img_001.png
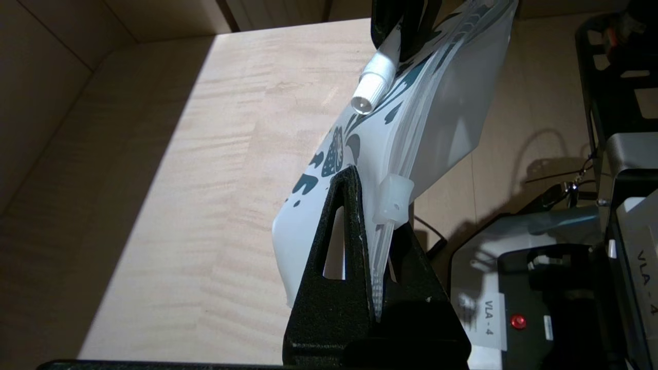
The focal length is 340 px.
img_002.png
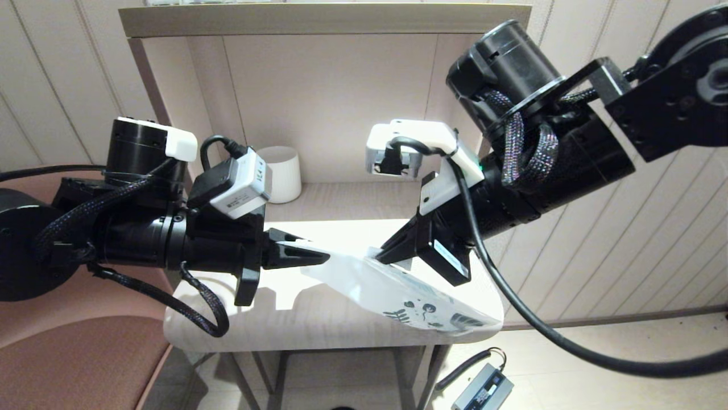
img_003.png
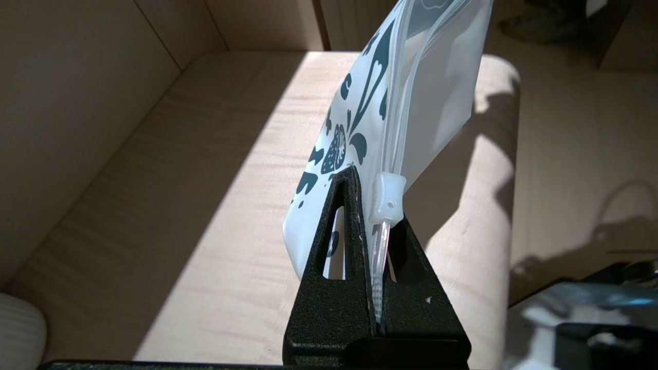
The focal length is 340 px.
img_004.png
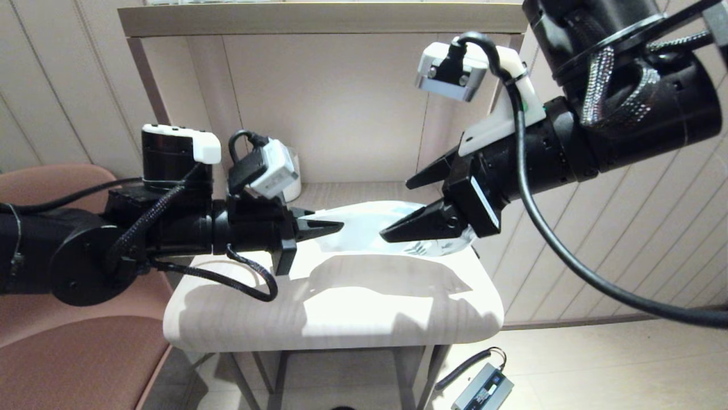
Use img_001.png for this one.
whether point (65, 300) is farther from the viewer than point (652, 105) nope
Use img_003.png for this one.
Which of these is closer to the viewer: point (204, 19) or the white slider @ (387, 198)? The white slider @ (387, 198), by the look of it.
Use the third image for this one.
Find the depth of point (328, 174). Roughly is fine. The depth is 151 mm.
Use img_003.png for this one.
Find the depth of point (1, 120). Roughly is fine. Looks like 247 mm.
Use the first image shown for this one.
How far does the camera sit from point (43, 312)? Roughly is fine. The depth is 244 mm.
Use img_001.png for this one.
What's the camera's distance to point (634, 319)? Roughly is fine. Its depth is about 335 mm.
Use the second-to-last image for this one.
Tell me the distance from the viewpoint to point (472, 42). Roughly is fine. 130 mm, roughly.
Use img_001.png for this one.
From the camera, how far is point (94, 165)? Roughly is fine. That's 309 mm.
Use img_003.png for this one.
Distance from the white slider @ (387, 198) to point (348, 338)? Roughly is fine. approx 36 mm
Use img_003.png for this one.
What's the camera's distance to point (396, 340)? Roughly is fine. The depth is 67 mm.
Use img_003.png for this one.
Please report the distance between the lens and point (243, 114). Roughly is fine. Its depth is about 325 mm.
